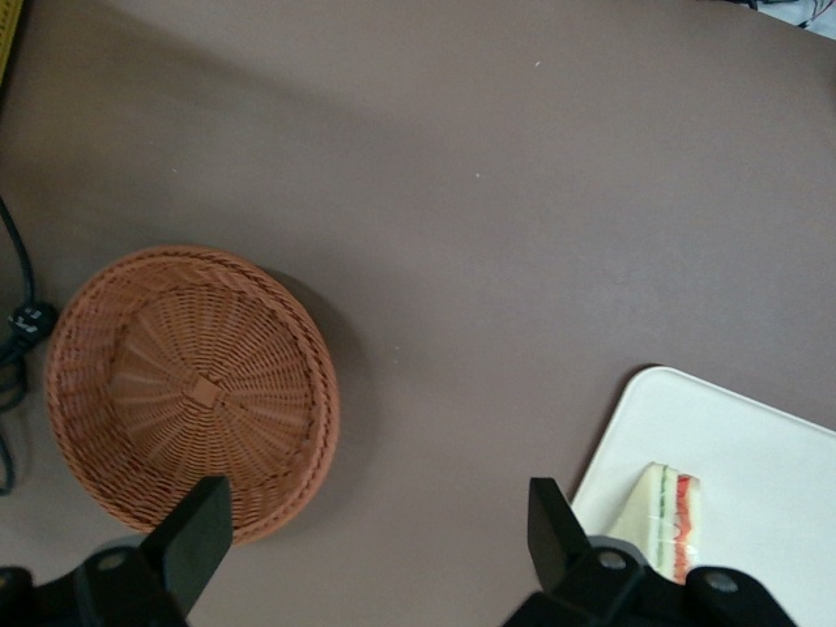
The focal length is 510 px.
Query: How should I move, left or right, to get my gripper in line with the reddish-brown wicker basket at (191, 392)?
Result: Left.
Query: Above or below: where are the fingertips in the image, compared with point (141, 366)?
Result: Below.
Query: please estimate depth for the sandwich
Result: Approx. 46.0 centimeters.
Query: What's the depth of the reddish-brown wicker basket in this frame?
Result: Approx. 51.5 centimeters.
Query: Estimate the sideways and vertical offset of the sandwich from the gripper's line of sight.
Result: Right: 23.9 centimeters, down: 17.4 centimeters.
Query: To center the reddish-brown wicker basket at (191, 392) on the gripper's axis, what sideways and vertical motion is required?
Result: Left: 22.0 centimeters, down: 7.9 centimeters.
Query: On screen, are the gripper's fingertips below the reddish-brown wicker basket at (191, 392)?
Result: Yes.
